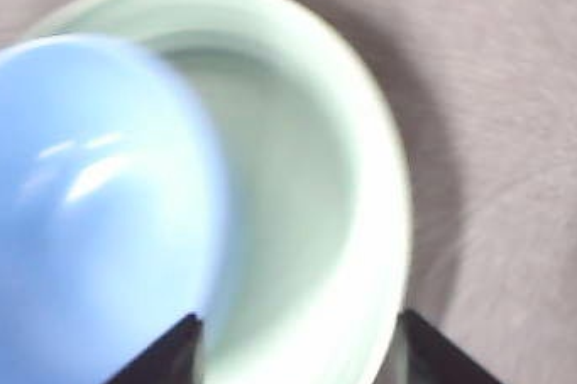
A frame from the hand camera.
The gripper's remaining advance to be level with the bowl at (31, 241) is 158 mm.
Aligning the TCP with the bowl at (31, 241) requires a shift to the left.
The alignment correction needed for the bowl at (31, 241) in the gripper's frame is 102 mm to the left and 65 mm down.
